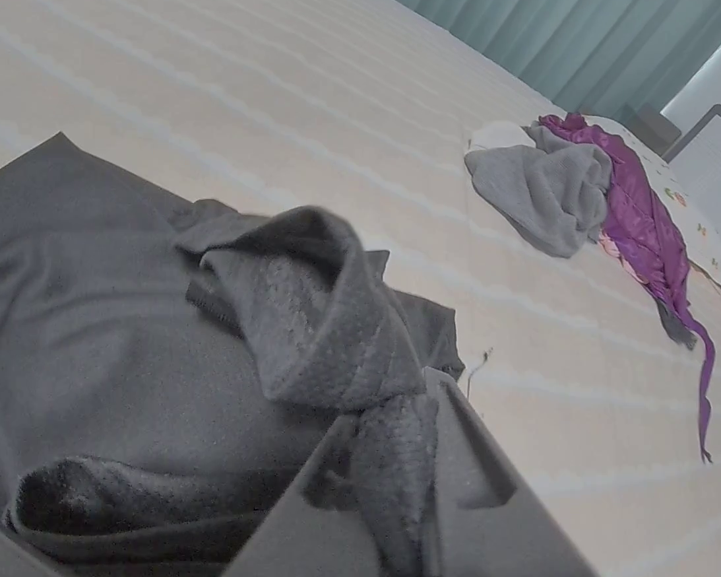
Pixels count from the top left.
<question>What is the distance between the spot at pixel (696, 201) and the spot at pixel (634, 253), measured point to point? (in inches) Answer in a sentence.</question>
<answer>The distance of the spot at pixel (696, 201) from the spot at pixel (634, 253) is about 35.0 inches.</answer>
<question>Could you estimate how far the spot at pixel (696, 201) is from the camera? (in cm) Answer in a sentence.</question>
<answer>The spot at pixel (696, 201) appears at a camera distance of 85.0 centimeters.</answer>
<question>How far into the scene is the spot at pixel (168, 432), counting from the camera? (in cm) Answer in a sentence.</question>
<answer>In camera coordinates, the spot at pixel (168, 432) has a depth of 12.5 centimeters.</answer>
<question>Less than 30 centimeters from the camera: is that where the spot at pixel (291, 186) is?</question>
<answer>yes</answer>
